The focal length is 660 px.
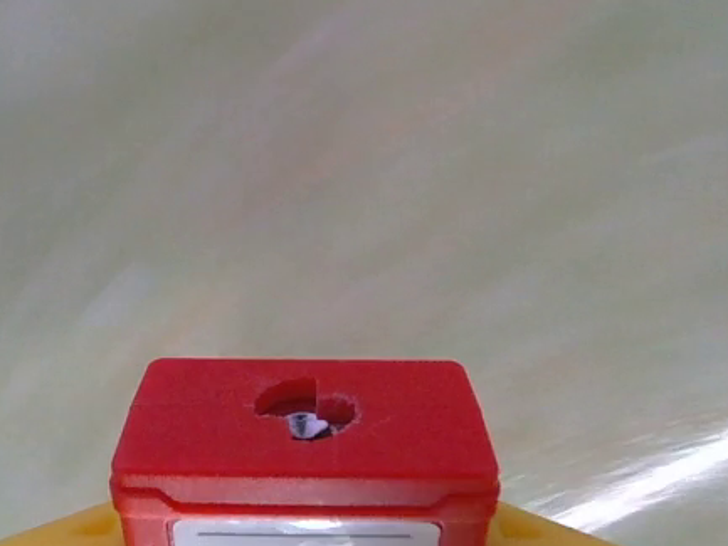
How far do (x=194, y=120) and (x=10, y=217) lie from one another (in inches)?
2.27

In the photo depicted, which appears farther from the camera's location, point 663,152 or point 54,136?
point 663,152

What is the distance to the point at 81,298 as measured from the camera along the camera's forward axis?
0.583 ft

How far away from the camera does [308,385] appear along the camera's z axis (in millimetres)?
77

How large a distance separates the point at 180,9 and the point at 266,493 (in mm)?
152

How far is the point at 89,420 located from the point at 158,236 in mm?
56

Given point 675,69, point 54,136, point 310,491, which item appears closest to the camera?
point 310,491

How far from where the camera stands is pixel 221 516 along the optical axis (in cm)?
6.5

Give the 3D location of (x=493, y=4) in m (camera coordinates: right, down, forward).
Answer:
(0.035, -0.074, 0.187)

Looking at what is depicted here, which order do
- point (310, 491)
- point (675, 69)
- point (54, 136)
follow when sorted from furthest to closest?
1. point (675, 69)
2. point (54, 136)
3. point (310, 491)

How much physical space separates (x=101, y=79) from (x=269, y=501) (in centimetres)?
14.8

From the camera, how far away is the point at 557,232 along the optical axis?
193 mm

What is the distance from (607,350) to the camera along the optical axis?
197 millimetres

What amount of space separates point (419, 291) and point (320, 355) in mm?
33

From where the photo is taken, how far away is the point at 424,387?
3.05 inches

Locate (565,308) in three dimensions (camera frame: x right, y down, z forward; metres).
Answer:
(0.057, 0.010, 0.195)

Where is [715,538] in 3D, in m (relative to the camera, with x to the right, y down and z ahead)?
(0.104, 0.079, 0.205)

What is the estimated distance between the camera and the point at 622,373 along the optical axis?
0.198m

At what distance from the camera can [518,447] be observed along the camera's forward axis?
0.196 m

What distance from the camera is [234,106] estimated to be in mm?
180

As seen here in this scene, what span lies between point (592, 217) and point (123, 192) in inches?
5.20

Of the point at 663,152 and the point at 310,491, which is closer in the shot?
the point at 310,491

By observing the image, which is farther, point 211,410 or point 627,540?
point 627,540
